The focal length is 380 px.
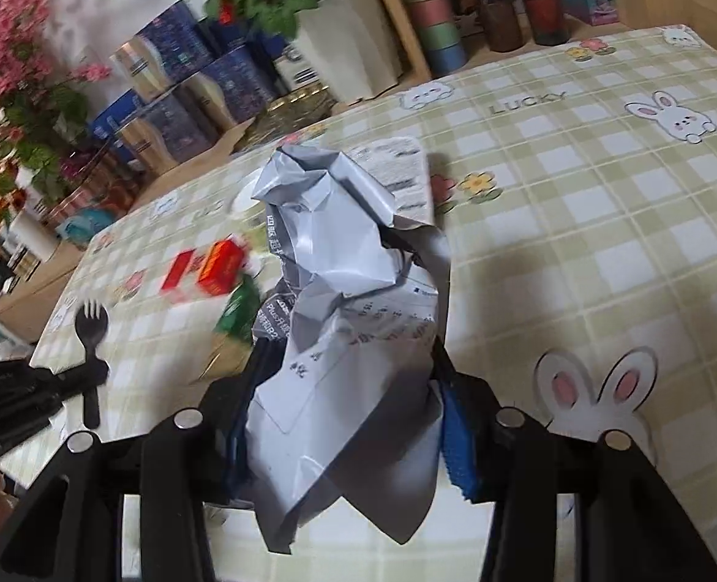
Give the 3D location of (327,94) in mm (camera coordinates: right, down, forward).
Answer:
(-60, -379, 660)

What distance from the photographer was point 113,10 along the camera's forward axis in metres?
0.626

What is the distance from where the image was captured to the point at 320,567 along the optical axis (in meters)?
0.171

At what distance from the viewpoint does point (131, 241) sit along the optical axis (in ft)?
1.833

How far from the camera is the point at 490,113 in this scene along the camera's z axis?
35.8cm

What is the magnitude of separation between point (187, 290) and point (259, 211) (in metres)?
0.114

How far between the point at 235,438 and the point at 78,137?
1.207 metres

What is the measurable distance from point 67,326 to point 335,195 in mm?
605

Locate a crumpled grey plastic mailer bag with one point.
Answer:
[341,291]

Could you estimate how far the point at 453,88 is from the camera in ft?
1.392

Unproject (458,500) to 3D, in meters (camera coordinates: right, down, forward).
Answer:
(0.052, 0.110, 0.170)

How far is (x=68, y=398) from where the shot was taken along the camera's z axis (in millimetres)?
196

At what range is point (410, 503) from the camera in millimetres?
94

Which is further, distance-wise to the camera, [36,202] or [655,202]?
[36,202]

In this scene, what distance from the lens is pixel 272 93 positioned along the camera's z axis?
2.402 feet

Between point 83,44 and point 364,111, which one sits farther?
point 83,44

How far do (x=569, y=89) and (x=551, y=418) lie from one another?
358 mm
